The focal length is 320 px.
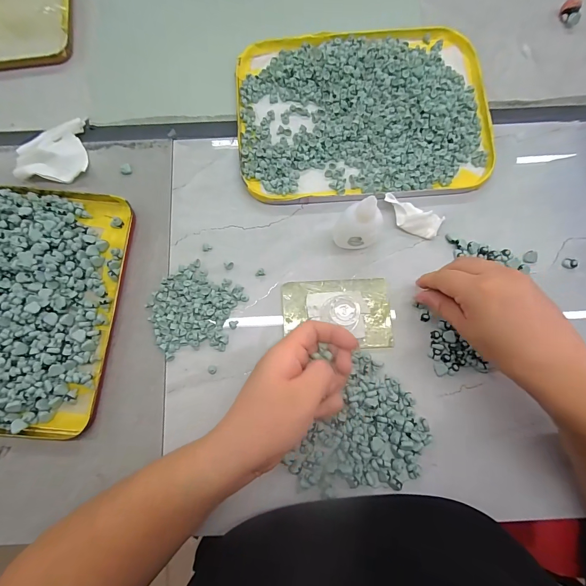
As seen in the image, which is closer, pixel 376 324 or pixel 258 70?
pixel 376 324

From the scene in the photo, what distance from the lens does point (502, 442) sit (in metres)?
0.294

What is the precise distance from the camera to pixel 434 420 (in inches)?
11.68

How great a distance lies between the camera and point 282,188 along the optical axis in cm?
33.9

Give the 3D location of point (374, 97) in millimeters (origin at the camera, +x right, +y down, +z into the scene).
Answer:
(90, -216, 351)

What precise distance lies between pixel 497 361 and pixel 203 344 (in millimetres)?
252

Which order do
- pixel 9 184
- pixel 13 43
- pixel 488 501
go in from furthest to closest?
1. pixel 13 43
2. pixel 9 184
3. pixel 488 501

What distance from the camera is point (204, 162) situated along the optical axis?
358 mm

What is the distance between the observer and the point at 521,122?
370 millimetres

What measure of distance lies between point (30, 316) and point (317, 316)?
0.891 ft

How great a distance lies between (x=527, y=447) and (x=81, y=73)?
2.101ft

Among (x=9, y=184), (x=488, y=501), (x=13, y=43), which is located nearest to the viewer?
(x=488, y=501)

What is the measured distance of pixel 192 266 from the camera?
326mm

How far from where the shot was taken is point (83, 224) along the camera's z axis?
333 millimetres

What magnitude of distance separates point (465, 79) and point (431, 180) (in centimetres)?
14.2

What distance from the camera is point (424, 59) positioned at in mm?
363

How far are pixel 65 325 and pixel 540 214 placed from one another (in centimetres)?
49.8

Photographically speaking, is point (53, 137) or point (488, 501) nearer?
point (488, 501)

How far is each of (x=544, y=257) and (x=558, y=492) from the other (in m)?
0.218

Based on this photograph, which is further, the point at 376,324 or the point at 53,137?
the point at 53,137

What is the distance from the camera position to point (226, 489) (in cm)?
20.0

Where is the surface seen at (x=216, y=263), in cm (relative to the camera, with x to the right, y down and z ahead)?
(-8.0, -3.1, 33.1)

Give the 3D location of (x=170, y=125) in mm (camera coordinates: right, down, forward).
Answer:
(-142, -193, 366)
